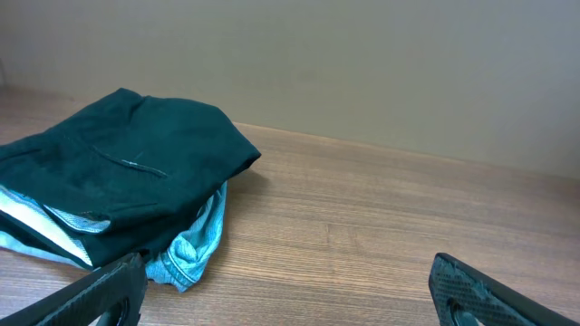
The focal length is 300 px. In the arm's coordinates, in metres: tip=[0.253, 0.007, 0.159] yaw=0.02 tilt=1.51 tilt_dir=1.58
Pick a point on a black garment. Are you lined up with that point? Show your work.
Black garment: at (130, 164)
Where the gripper would land if lowered straight down: below the picture
Gap right in the picture: about -0.159 m
Gap up in the picture: about 0.217 m
Picture right, in the arm's axes = (cos(yaw), sin(yaw)) = (cos(0.02), sin(0.02)) = (1.000, 0.020)
Picture up, in the arm's axes = (-sin(yaw), cos(yaw)) = (-0.020, 1.000)
Move = gap right * picture right + gap up * picture up = -0.159 * (1.000, 0.020) + 0.217 * (-0.020, 1.000) = (-0.163, 0.214) m
New position = tip + move = (0.253, 0.007) + (-0.163, 0.214) = (0.090, 0.221) m
Length of the move = sqrt((-0.163)^2 + 0.214^2) = 0.269 m
Lined up (within 0.02 m)? 0.269 >= 0.02, so no
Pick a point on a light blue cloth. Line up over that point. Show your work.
Light blue cloth: at (176, 268)
Where the gripper would land if lowered straight down: below the picture
Gap right in the picture: about -0.073 m
Gap up in the picture: about 0.110 m
Picture right, in the arm's axes = (cos(yaw), sin(yaw)) = (cos(0.02), sin(0.02)) = (1.000, 0.020)
Picture up, in the arm's axes = (-sin(yaw), cos(yaw)) = (-0.020, 1.000)
Move = gap right * picture right + gap up * picture up = -0.073 * (1.000, 0.020) + 0.110 * (-0.020, 1.000) = (-0.075, 0.109) m
New position = tip + move = (0.253, 0.007) + (-0.075, 0.109) = (0.178, 0.116) m
Length of the move = sqrt((-0.075)^2 + 0.109^2) = 0.132 m
Lined up before moving (within 0.02 m)? 0.132 >= 0.02, so no
